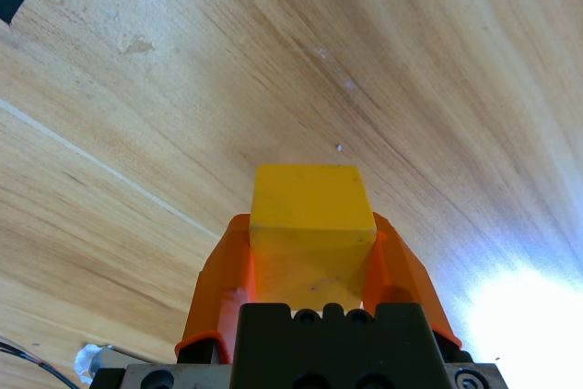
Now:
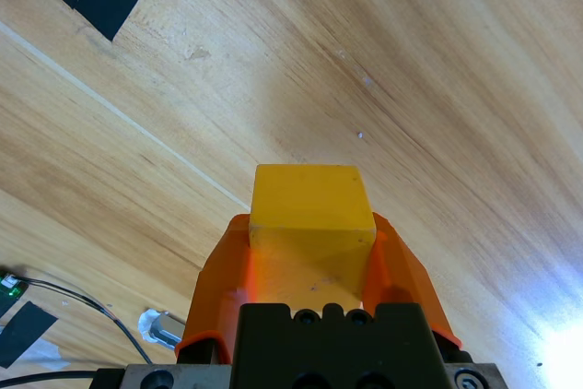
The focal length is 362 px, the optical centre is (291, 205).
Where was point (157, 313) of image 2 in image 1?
[99, 348]
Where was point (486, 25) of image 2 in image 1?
[486, 26]
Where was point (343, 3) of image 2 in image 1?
out of view
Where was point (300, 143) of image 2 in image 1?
[269, 157]
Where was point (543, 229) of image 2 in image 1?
[517, 238]
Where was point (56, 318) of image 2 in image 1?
out of view
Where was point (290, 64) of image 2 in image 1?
[258, 63]
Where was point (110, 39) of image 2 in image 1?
[8, 20]
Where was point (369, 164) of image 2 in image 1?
hidden
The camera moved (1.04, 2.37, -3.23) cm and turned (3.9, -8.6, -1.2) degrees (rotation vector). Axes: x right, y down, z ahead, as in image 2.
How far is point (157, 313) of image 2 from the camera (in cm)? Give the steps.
In image 1: (99, 348)
Lens distortion: small
Corrected for the turn = (99, 348) rotated by (-3.9, 8.6, 1.2) degrees = (157, 363)
Disparity in y = 363 - 313 = 50 px
Pixels from centre = 363 - 205 = 158 px
Depth = (focal length × move down - pixels from centre × move ahead) / disparity = (362 × 2.37 - 158 × (-3.23)) / 50 = (857.94 - (-510.34)) / 50 = 1368.28 / 50 = 27.4 cm
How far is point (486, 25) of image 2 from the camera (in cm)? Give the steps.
In image 1: (486, 26)
Lens distortion: small
Corrected for the turn = (486, 26) rotated by (-3.9, 8.6, 1.2) degrees = (559, 45)
Disparity in x = 559 - 486 = 73 px
Pixels from centre = 559 - 291 = 268 px
Depth = (focal length × move right - pixels from centre × move ahead) / disparity = (362 × 1.04 - 268 × (-3.23)) / 73 = (376.48 - (-865.64)) / 73 = 1242.12 / 73 = 17.0 cm
